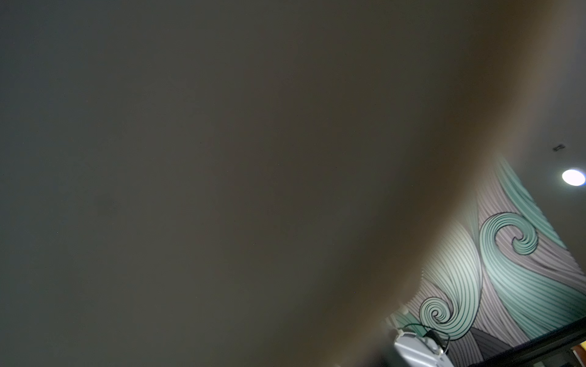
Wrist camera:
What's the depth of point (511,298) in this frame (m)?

I'd say 0.613 m.

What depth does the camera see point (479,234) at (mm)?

It's 637 mm away.

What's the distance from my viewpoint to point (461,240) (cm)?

64.4 cm, roughly.

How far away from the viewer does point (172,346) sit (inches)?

Roughly 2.6 in.

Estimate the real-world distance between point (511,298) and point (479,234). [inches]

Close to 7.5 in.

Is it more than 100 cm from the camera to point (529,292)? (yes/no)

No.

